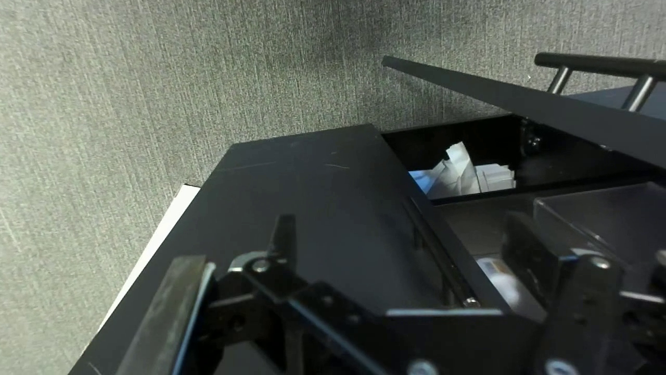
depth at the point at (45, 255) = 1043 millimeters
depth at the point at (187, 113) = 912 millimeters
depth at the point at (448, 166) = 779 millimeters
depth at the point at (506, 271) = 487 millimeters
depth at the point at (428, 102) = 920 millimeters
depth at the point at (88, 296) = 1094 millimeters
